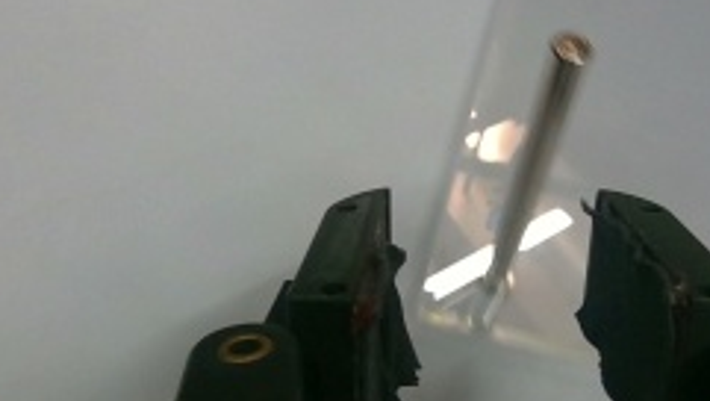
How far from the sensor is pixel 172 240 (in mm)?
155

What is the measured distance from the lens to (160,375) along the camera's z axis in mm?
135

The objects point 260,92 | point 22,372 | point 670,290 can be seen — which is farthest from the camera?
point 260,92

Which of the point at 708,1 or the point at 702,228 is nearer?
the point at 702,228

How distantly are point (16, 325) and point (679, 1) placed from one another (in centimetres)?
21.5

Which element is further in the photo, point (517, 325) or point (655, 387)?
point (517, 325)

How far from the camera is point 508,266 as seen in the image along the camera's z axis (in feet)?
0.469

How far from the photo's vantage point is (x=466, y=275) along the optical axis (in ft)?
0.487

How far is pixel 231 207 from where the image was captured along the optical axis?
0.524ft

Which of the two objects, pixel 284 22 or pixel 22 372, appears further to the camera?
pixel 284 22

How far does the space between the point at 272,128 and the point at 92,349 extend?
0.229 ft

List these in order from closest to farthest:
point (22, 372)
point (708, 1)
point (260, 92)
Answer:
1. point (22, 372)
2. point (260, 92)
3. point (708, 1)

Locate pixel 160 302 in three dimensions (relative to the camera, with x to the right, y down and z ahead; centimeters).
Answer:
(-4.2, 2.2, 14.5)

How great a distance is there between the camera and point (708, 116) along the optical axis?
0.179 metres

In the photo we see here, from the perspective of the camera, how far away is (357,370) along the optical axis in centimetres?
7.7

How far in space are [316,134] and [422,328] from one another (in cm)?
6.2

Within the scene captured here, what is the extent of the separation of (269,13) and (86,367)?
0.379 feet

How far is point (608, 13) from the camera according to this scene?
0.205 metres

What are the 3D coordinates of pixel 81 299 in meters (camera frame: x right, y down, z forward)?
(-0.059, 0.022, 0.146)

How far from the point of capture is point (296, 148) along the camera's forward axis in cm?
17.0

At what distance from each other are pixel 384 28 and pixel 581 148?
0.071 metres

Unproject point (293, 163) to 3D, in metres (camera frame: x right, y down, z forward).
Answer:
(-0.015, -0.009, 0.168)

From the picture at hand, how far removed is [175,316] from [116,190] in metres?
0.039
